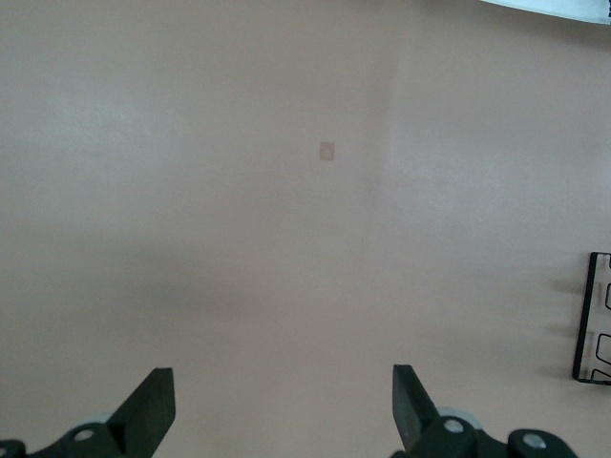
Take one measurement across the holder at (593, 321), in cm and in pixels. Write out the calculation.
True size: about 22.7 cm
Edges: (591, 253), (591, 383)
Size in pixels = 383 - 253 = 130 px
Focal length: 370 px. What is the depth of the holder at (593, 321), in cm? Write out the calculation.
Distance from the camera = focal length * true size / size in pixels = 370 * 22.7 / 130 = 64.6 cm
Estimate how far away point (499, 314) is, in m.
0.631
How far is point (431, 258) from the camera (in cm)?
62.4
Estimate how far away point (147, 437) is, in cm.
12.7
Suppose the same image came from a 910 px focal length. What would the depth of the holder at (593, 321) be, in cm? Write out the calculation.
Distance from the camera = focal length * true size / size in pixels = 910 * 22.7 / 130 = 158.9 cm
